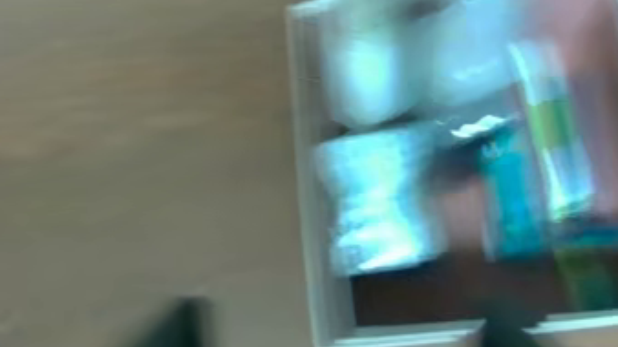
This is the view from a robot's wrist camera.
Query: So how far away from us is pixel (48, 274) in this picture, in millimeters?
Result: 410 millimeters
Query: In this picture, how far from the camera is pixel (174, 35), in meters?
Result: 0.452 meters
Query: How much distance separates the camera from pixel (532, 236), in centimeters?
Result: 36.4 centimeters
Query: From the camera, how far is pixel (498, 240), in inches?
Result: 14.8 inches
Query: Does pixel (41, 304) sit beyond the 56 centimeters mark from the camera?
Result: No
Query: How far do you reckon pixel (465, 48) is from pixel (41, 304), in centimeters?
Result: 31.7 centimeters
